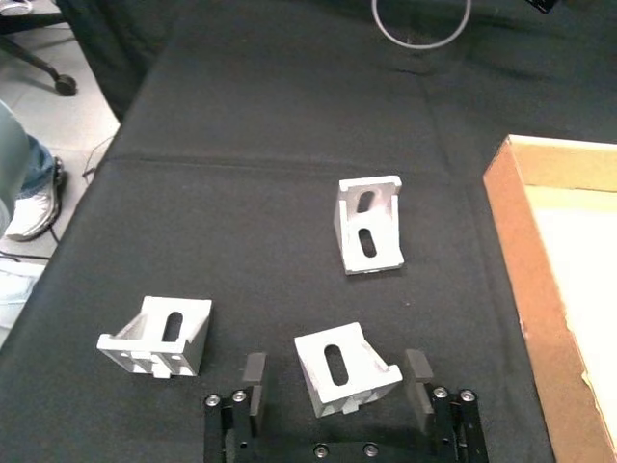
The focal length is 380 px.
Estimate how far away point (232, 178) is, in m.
0.263
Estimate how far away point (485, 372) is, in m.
0.200
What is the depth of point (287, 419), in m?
0.182
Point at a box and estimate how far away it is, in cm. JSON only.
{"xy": [551, 188], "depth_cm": 27.6}
